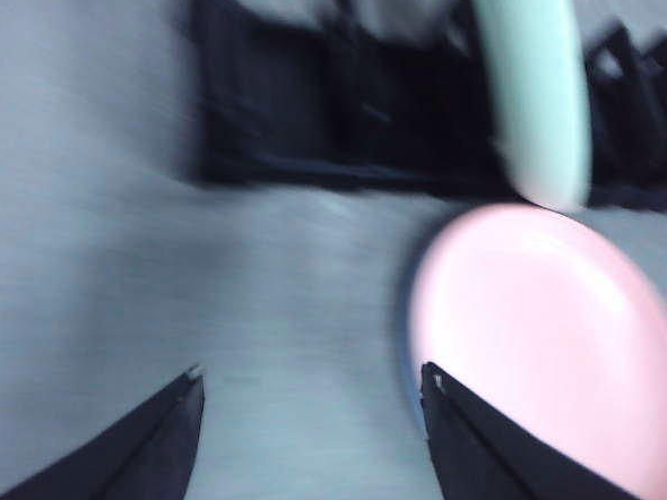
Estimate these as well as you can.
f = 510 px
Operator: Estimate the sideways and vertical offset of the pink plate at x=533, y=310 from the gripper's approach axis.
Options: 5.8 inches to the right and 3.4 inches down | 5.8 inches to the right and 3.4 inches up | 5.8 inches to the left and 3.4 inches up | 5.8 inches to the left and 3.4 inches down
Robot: 5.8 inches to the right and 3.4 inches down
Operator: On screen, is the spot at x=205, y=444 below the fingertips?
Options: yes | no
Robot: yes
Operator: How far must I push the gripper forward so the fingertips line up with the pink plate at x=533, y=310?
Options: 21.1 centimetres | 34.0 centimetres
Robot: 21.1 centimetres
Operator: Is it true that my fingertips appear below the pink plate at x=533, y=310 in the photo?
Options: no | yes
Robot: yes
